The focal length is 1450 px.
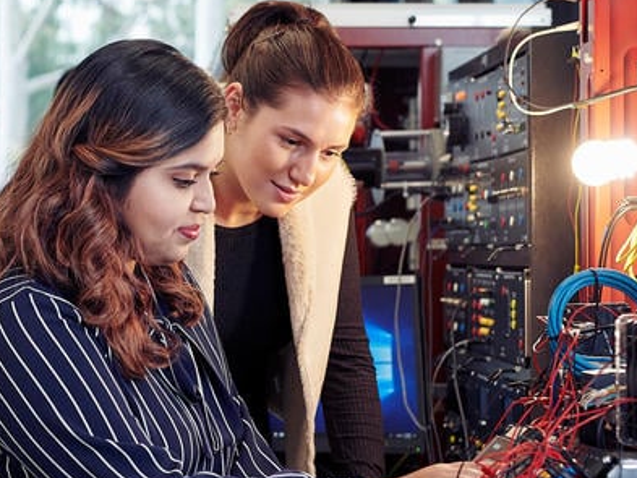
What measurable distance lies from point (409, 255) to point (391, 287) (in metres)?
0.27

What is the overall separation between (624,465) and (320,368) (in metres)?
0.95

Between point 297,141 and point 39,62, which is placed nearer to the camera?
point 297,141

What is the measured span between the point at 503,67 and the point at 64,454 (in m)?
1.79

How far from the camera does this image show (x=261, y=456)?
1.83 m

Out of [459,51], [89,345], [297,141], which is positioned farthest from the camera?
[459,51]

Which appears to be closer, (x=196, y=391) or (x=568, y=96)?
(x=196, y=391)

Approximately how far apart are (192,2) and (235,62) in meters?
6.83

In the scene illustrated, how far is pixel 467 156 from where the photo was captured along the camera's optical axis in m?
3.28

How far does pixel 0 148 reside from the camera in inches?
346

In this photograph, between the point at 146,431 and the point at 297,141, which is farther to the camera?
the point at 297,141

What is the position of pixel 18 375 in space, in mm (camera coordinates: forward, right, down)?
(1394, -291, 133)

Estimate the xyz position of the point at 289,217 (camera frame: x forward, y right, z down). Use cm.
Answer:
(223, -4, -3)

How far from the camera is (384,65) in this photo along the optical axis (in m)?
4.13

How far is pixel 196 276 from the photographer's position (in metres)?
2.13

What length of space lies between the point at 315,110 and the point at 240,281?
35cm

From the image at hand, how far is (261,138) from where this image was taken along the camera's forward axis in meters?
2.07

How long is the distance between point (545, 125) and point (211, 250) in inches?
34.9

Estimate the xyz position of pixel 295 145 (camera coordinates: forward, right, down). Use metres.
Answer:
(2.07, -0.03, -0.13)

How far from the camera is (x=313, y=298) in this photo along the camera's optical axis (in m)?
2.23

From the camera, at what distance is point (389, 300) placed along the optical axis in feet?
11.8

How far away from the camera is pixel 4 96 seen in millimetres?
8750

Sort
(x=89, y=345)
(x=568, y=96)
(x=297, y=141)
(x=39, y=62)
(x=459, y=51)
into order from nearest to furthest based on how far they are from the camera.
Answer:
(x=89, y=345)
(x=297, y=141)
(x=568, y=96)
(x=459, y=51)
(x=39, y=62)
